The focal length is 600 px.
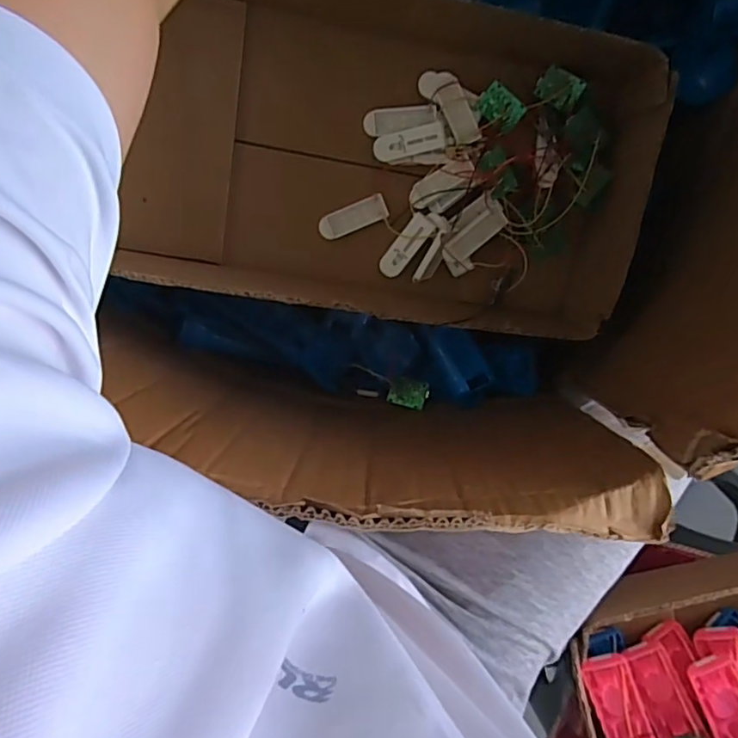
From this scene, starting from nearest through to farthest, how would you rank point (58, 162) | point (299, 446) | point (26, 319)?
1. point (26, 319)
2. point (58, 162)
3. point (299, 446)

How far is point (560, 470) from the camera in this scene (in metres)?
0.357

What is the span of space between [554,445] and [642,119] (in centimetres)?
26.1

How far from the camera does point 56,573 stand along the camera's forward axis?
0.352 ft

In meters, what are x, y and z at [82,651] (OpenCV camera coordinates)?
(-0.051, 0.050, 0.107)

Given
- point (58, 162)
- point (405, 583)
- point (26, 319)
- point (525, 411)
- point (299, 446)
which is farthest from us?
point (525, 411)

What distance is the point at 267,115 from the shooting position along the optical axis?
1.585ft

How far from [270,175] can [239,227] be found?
50mm

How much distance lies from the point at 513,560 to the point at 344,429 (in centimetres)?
16.6

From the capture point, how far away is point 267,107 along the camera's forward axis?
482 millimetres

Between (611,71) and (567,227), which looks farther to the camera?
(567,227)

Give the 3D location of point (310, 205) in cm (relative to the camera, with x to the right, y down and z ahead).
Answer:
(-4.9, -13.8, 50.6)

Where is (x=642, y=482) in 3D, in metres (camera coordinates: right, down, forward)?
(0.147, 0.061, 0.323)

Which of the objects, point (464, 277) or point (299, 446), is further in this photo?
point (464, 277)

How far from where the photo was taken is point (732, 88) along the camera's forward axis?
515 millimetres

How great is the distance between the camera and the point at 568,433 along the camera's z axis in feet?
1.404

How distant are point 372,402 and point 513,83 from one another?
0.291 meters

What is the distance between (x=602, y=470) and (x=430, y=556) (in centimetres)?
18.7

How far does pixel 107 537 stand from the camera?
0.123 metres

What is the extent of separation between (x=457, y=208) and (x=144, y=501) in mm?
419

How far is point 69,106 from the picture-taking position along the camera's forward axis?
6.54 inches

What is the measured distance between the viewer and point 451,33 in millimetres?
470

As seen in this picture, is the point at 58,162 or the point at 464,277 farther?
the point at 464,277
